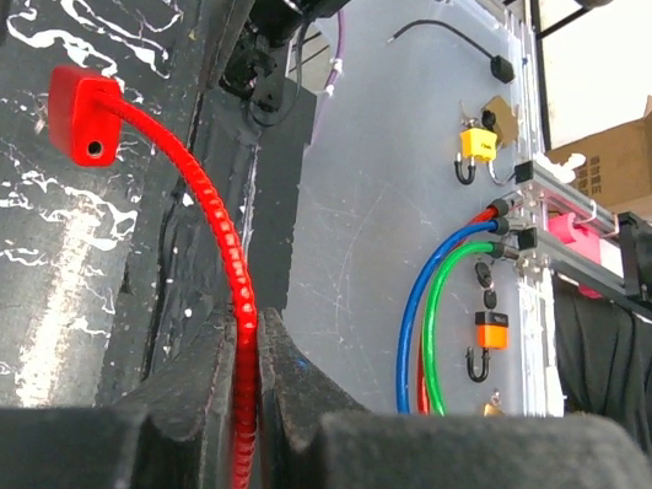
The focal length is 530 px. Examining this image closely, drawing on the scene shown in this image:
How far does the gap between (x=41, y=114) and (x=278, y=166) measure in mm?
223

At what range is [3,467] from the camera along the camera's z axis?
2.9 cm

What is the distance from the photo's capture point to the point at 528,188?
0.82m

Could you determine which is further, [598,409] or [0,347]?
[598,409]

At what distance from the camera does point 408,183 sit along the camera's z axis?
0.66 metres

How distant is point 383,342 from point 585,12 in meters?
1.59

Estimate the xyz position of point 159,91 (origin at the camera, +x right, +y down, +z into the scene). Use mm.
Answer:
(-147, -135, 453)

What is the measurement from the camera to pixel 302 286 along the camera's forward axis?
50.8cm

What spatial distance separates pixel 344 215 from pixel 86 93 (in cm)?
40.0

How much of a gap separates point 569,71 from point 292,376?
2773mm

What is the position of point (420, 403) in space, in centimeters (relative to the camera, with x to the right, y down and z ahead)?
(9.7, 16.8, 57.5)

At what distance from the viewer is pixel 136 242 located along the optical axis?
16.31 inches

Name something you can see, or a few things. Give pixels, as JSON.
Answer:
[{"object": "ribbed red cable", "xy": [215, 215]}]

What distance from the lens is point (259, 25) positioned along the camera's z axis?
1.712 ft

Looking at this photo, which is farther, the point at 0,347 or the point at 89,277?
the point at 89,277

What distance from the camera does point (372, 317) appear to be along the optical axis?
1.840ft

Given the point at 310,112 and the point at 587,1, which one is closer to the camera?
the point at 310,112

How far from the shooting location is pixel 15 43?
1.234 feet
